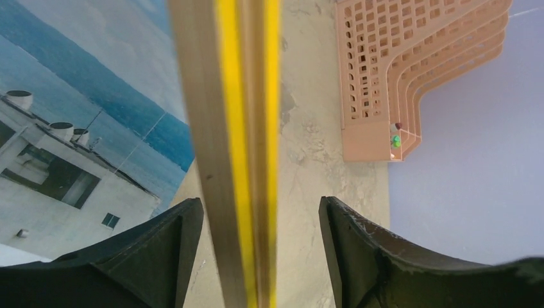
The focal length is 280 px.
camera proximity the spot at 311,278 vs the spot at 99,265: the spot at 99,265
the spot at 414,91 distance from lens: 26.5 inches
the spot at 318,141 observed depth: 17.9 inches
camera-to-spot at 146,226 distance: 3.9 inches
